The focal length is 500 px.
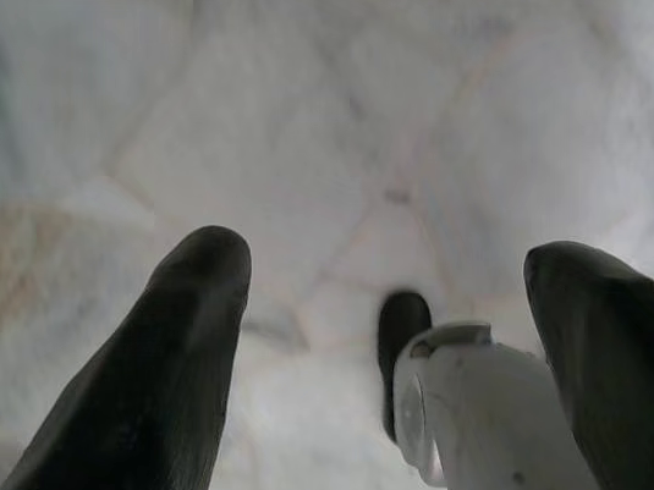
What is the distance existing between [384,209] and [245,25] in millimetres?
298

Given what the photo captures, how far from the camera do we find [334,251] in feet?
2.104

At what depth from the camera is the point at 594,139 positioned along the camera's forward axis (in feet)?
2.020

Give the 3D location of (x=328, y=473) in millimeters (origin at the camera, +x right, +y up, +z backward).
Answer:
(3, -301, -660)

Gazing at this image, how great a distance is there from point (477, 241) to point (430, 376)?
37.6 cm

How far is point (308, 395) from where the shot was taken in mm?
656

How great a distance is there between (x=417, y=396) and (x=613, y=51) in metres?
0.543

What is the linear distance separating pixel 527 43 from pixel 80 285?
0.661 meters

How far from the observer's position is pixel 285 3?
0.633m

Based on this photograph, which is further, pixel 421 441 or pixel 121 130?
pixel 121 130

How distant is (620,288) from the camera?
72mm

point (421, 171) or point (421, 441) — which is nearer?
point (421, 441)

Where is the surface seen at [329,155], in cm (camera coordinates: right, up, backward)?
(0.4, 11.4, -63.6)

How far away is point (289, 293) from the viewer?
0.649 metres

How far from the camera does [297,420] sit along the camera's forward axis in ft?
2.163

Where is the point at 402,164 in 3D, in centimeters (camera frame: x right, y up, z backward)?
(9.8, 10.3, -63.0)

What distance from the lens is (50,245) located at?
672mm

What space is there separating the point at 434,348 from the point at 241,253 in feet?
0.803

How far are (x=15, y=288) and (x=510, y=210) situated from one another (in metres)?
0.657

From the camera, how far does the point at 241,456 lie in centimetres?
66.7
